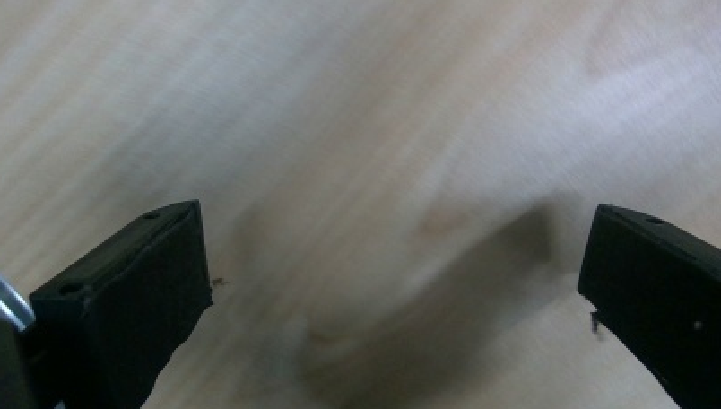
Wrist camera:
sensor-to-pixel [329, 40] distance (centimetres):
10.2
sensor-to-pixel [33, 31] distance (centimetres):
10.5
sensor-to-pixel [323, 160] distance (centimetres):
10.6
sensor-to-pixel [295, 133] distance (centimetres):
10.5
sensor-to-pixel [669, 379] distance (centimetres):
7.2
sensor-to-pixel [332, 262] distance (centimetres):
10.9
